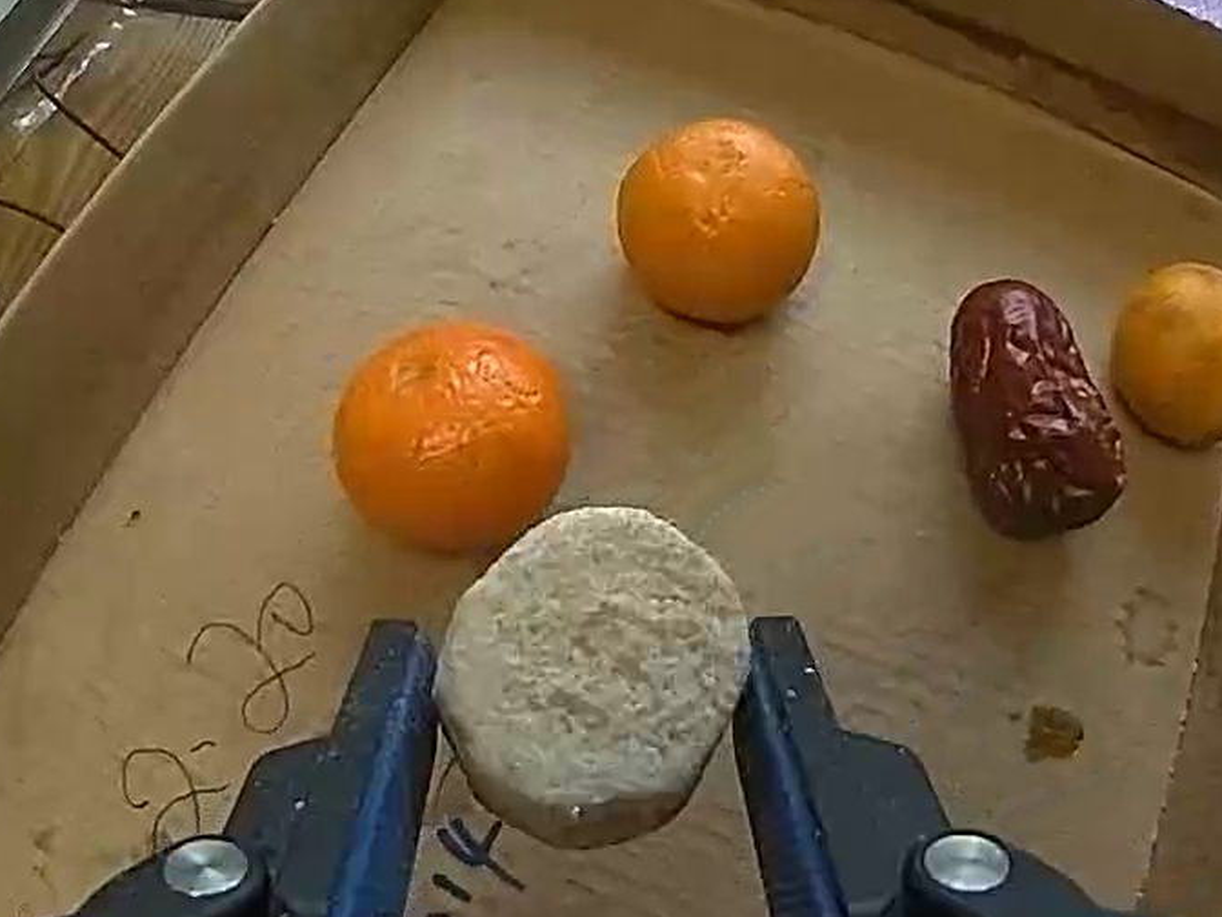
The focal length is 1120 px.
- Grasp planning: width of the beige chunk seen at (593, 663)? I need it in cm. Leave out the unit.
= 2.8
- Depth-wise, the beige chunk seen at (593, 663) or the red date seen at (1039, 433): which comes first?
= beige chunk
